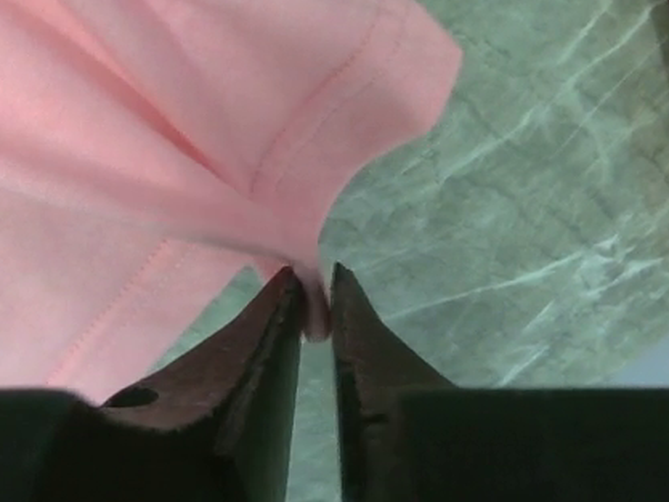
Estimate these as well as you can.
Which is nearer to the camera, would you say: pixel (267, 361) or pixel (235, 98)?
pixel (267, 361)
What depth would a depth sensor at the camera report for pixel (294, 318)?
14.2 cm
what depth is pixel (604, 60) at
17.9 cm
